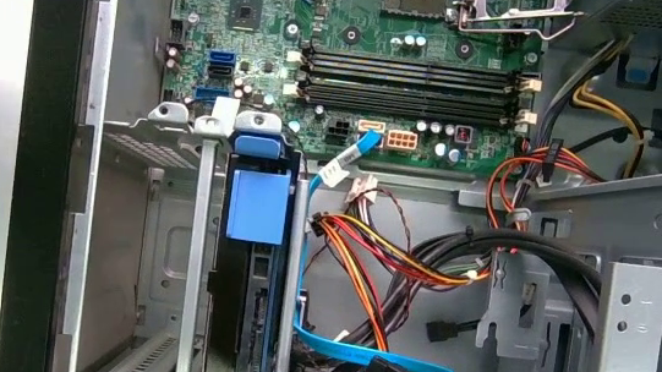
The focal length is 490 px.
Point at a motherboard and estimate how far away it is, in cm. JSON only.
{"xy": [337, 37], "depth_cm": 32.4}
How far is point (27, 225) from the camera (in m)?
0.171
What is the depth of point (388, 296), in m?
0.277
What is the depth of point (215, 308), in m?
0.191
